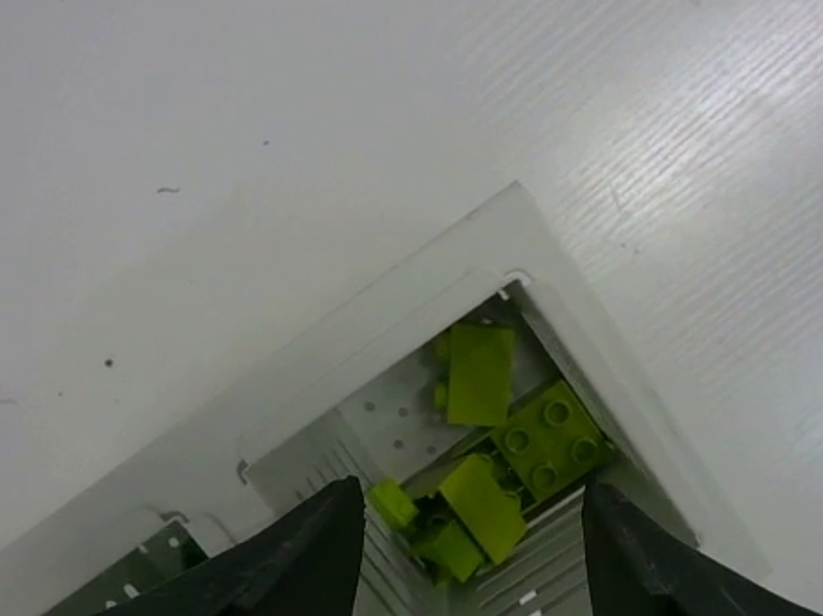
To pick up the yellow-green lego located at (472, 397), how wide is it across in centimetres? Answer in a sentence. Answer: In reality, the yellow-green lego located at (472, 397) is 2.1 centimeters wide.
The length of the yellow-green lego located at (472, 397) is what in centimetres? Answer in a sentence. Answer: Taking its longest dimension, the yellow-green lego located at (472, 397) measures about 3.2 centimeters.
